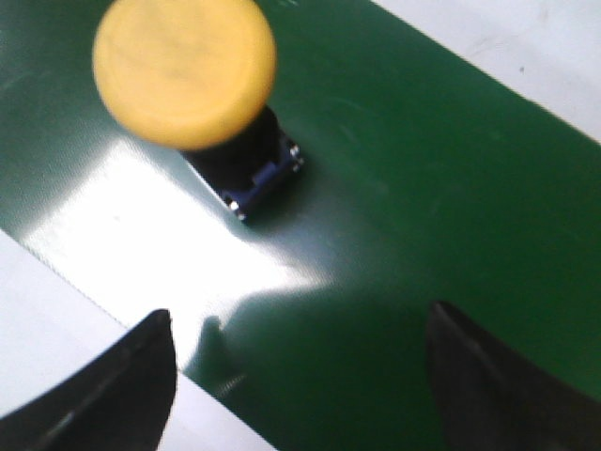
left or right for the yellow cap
left

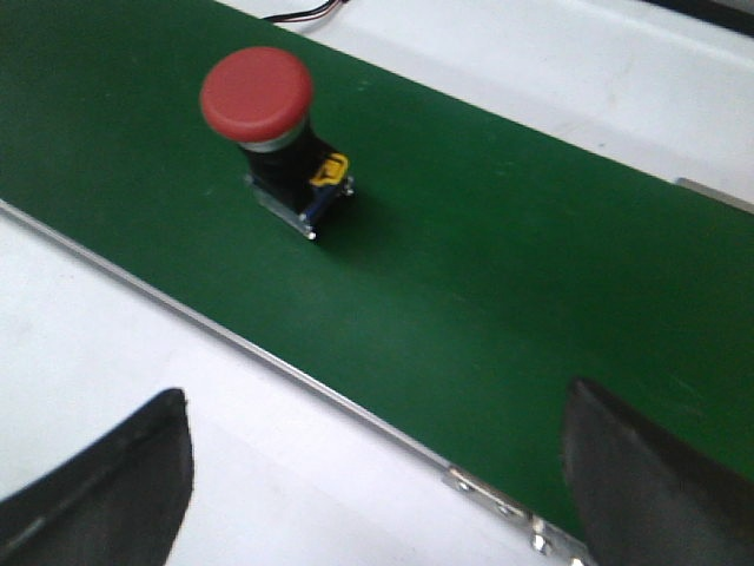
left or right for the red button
left

